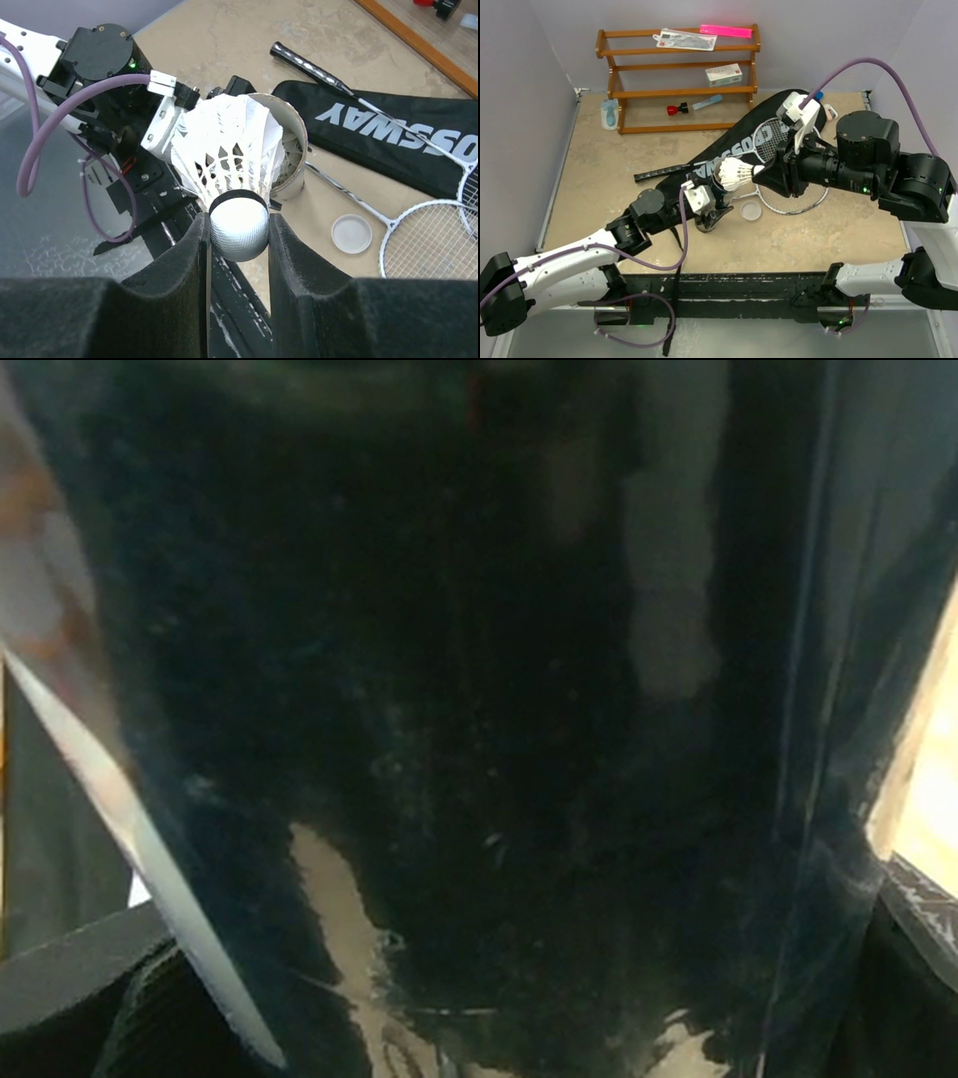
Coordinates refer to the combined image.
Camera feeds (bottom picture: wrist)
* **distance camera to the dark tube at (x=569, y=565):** 1.8 in
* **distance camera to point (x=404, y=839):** 2.4 in
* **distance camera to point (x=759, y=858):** 2.5 in
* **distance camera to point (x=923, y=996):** 3.7 in
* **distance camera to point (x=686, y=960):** 2.7 in
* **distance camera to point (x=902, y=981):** 3.9 in
